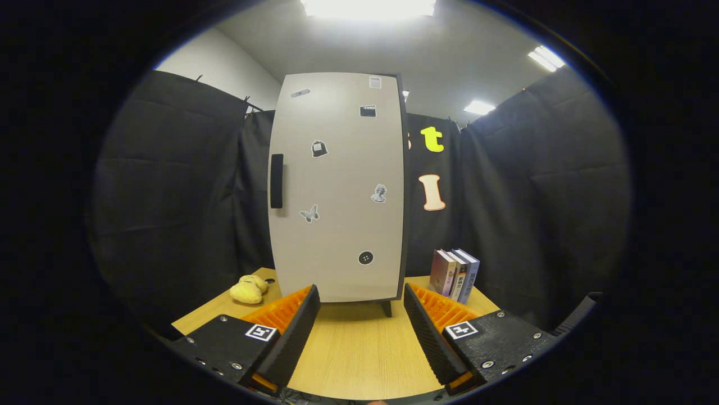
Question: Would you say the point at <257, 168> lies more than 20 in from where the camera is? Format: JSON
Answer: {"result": true}

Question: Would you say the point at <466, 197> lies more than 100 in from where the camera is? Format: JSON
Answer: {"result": false}

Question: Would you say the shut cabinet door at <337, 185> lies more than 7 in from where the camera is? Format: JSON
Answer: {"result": true}

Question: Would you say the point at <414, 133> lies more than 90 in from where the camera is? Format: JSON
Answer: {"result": false}

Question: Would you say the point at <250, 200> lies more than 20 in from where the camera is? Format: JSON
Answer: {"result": true}

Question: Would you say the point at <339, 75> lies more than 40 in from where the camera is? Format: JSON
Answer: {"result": false}

